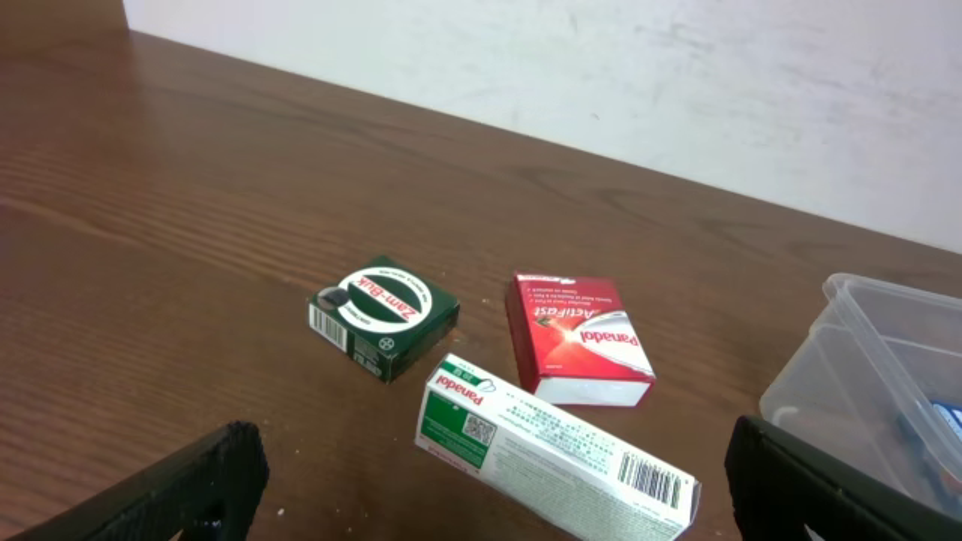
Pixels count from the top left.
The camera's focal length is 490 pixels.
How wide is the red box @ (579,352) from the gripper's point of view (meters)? 0.077
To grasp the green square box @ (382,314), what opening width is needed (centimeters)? 6.6
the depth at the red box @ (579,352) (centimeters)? 28.2
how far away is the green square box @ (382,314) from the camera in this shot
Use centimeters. 27.9
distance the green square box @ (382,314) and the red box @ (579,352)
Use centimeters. 11.5
